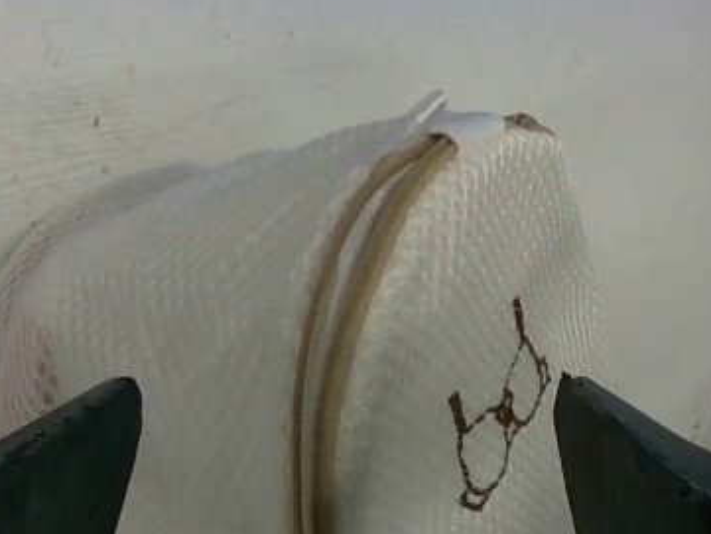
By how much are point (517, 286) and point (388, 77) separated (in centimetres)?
22.0

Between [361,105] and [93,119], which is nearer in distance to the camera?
[93,119]

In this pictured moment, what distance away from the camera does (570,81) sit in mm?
468

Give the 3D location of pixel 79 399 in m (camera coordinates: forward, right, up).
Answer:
(0.132, -0.046, -0.022)

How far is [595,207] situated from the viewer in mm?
475

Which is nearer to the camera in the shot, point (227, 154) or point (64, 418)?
point (64, 418)

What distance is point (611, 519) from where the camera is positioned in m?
0.113

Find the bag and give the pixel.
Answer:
(251, 349)

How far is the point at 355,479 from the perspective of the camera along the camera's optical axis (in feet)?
0.532

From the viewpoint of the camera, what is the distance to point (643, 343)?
49.8cm

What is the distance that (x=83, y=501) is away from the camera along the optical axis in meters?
0.122

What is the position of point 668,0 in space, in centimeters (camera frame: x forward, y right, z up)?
(53.6, 22.6, 19.2)

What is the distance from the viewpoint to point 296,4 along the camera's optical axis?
0.356 m

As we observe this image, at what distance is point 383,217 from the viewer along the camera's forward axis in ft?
0.532

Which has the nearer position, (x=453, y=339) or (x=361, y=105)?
(x=453, y=339)

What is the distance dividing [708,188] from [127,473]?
0.520 metres

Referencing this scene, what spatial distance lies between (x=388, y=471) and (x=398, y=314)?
3.5 cm

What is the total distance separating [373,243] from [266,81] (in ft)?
0.676
